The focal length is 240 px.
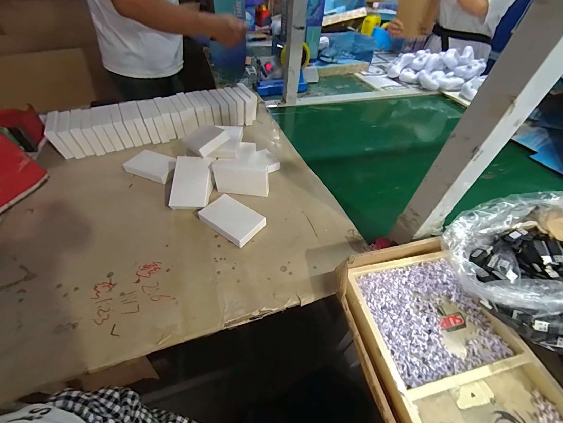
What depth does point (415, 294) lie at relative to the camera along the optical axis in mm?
374

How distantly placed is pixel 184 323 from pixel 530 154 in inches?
39.20

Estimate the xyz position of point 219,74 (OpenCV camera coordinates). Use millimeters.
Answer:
(-264, -583, 1038)

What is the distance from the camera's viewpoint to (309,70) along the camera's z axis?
96.7 centimetres

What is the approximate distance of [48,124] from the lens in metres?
0.558

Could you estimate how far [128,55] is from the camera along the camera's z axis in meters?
0.815

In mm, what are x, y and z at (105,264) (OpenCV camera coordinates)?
(-294, 89, 408)

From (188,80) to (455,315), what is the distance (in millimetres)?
1154

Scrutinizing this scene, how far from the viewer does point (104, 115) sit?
1.938 feet

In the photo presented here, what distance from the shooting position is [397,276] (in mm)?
384

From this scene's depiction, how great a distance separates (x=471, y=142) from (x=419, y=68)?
993mm

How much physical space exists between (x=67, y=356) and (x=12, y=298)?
0.150 metres

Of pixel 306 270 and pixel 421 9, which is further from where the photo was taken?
pixel 421 9

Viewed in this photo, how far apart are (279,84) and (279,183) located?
0.556 metres

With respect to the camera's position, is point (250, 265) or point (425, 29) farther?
point (425, 29)

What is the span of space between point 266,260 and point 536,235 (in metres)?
0.468

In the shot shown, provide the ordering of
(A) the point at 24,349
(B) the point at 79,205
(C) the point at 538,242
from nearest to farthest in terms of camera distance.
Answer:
(A) the point at 24,349 < (C) the point at 538,242 < (B) the point at 79,205

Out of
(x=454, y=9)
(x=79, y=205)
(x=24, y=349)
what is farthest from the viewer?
(x=454, y=9)

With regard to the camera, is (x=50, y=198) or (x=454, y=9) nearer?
(x=50, y=198)

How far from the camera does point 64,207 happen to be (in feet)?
1.691

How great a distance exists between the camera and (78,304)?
14.22 inches

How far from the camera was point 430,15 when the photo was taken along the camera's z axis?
1.218 meters

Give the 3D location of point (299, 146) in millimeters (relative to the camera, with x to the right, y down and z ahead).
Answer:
(66, -239, 907)
